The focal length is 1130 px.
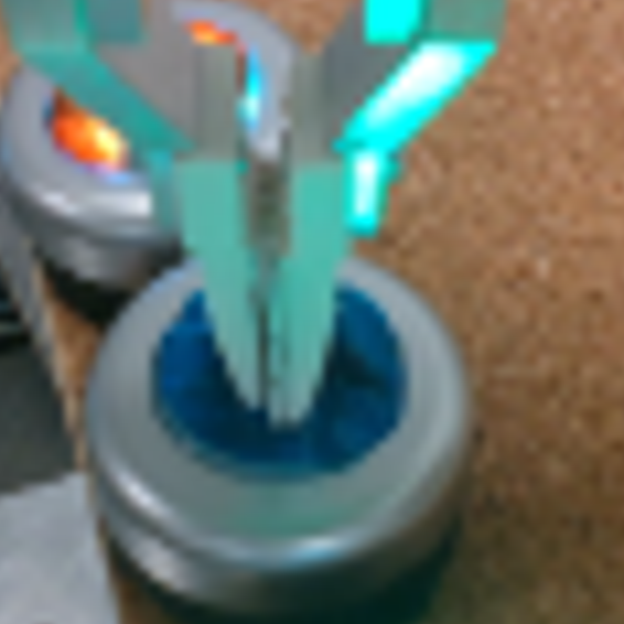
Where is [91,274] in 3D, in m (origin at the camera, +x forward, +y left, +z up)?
(0.235, 0.046, 0.008)

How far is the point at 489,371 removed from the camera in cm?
23.7

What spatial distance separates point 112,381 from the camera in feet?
0.641

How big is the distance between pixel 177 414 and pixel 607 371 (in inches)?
3.81

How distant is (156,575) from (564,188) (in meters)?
0.133

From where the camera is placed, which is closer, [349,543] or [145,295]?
[349,543]

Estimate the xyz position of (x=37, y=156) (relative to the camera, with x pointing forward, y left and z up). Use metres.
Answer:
(0.229, 0.055, 0.031)

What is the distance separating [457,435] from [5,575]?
57.3cm

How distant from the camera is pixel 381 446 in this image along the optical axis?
18.5 centimetres

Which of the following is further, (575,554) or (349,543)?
(575,554)

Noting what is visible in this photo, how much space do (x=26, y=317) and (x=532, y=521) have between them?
1198 millimetres

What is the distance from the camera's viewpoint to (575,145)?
271mm

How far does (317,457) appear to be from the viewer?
183mm

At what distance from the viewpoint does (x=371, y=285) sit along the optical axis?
205 mm

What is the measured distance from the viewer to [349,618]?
7.96 inches

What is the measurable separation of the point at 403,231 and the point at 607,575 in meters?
0.091

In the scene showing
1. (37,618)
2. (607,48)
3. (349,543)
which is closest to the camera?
(349,543)

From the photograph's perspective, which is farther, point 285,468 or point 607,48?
point 607,48

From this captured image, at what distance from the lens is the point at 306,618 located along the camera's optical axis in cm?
19.1

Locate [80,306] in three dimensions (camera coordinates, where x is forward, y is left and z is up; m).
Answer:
(0.250, 0.051, 0.001)

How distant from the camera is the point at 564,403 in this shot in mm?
231

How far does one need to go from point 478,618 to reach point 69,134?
12.6 cm

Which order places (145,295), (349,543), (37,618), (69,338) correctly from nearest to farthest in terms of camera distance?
(349,543) → (145,295) → (69,338) → (37,618)
